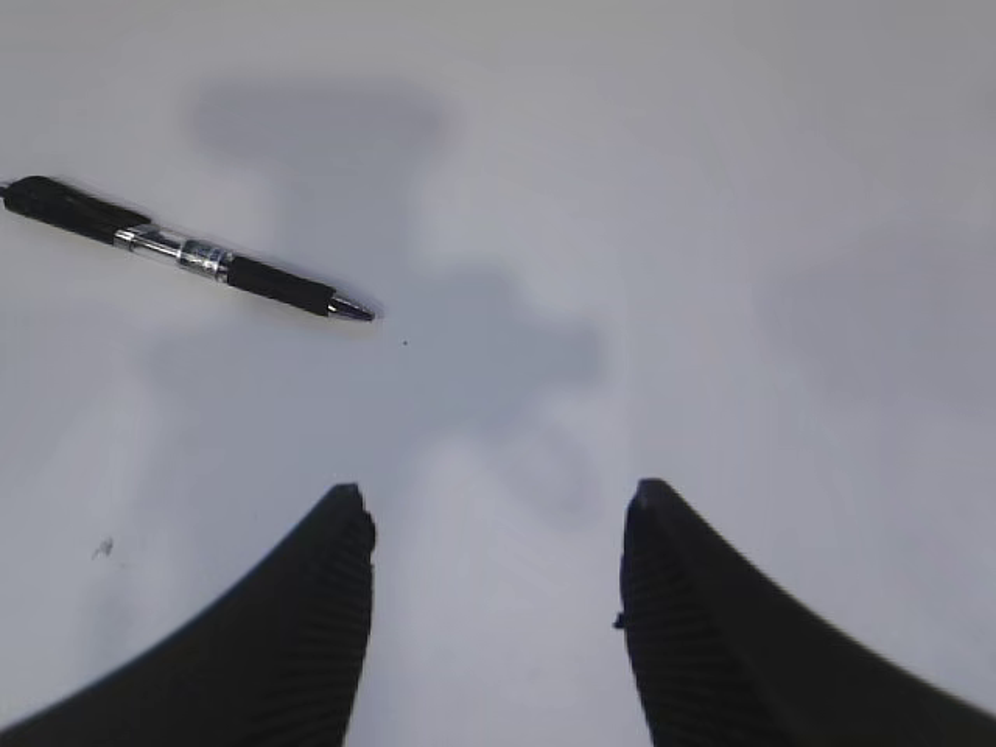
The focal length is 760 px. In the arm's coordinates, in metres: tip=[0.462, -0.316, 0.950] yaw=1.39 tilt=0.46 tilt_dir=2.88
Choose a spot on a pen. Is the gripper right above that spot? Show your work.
Pen: at (39, 198)
Where the gripper would land: (468, 425)
Gap right in the picture ≈ -0.156 m
Gap up in the picture ≈ 0.084 m
Picture right, in the arm's axes = (cos(yaw), sin(yaw)) = (cos(1.39), sin(1.39)) = (0.180, 0.984)
Picture up, in the arm's axes = (-sin(yaw), cos(yaw)) = (-0.984, 0.180)
Move = gap right × picture right + gap up × picture up = -0.156 × (0.180, 0.984) + 0.084 × (-0.984, 0.180) = (-0.111, -0.138) m
Target = tip + move = (0.462, -0.316) + (-0.111, -0.138) = (0.351, -0.454) m
Length of the move = √((-0.111)² + (-0.138)²) = 0.177 m
Lined up (within 0.02 m)? 0.177 ≥ 0.02, so no
